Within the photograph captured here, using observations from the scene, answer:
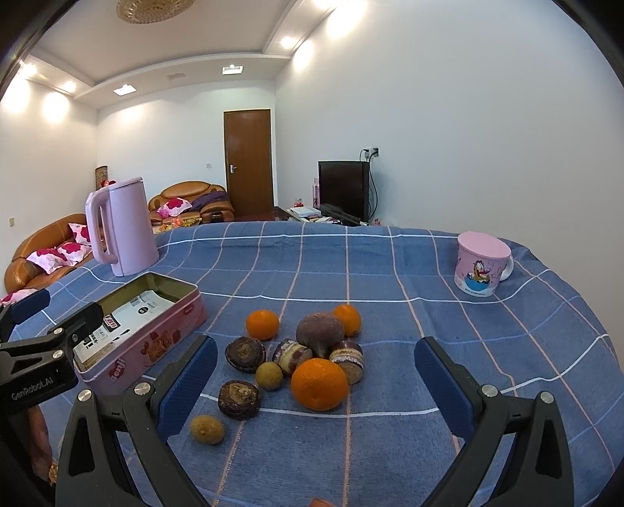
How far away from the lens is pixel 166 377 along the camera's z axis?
66 millimetres

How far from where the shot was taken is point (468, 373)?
67mm

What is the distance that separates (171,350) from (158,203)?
390.6 cm

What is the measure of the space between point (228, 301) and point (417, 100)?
1.482m

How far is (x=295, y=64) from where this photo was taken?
2500 mm

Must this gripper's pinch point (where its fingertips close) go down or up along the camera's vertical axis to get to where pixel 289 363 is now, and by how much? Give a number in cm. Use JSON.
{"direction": "down", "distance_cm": 5.1}

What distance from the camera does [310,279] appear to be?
1.325ft

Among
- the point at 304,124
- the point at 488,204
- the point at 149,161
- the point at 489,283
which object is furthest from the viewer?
the point at 149,161

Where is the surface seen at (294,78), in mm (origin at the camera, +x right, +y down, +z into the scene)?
(-297, -2752, 2661)

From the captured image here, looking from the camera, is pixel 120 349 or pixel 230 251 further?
pixel 230 251

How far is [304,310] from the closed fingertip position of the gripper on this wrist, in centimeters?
19.7

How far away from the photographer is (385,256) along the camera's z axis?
441mm

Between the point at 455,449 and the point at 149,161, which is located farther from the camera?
the point at 149,161

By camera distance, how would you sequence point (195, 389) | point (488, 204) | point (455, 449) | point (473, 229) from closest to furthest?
1. point (195, 389)
2. point (455, 449)
3. point (488, 204)
4. point (473, 229)

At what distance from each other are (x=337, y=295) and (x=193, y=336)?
213mm

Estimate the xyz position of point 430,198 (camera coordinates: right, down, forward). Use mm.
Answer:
(670, -404, 1233)

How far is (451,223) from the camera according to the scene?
112.7cm

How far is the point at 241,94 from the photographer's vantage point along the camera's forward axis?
3399 millimetres

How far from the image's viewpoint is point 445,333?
26.2cm

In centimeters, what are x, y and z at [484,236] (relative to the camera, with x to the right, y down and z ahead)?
(31.1, -5.8, 35.6)

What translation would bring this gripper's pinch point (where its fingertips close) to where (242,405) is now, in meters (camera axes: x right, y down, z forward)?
(-0.060, 0.077, 0.039)

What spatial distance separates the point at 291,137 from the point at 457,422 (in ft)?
12.180

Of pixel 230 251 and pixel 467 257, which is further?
pixel 230 251

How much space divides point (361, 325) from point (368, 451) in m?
0.162

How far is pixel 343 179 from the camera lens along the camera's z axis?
180.5cm

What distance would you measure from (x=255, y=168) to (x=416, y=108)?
354.3 cm

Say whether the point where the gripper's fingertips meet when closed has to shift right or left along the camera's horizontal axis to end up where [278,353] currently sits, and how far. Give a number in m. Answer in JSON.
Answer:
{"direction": "left", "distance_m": 0.035}
